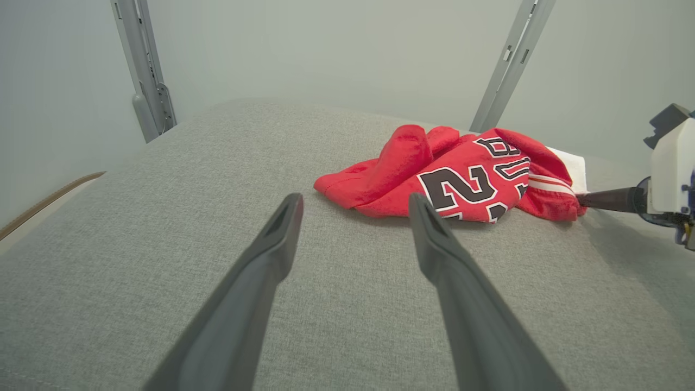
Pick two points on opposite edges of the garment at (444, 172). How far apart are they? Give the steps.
Physical size ≈ 26.1 cm
Edges: (345, 169), (570, 178)
Size in pixels = √((570 − 345)² + (178 − 169)²) = 225 px
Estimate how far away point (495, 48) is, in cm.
67.7
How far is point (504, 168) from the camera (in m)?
0.286
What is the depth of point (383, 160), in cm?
26.5
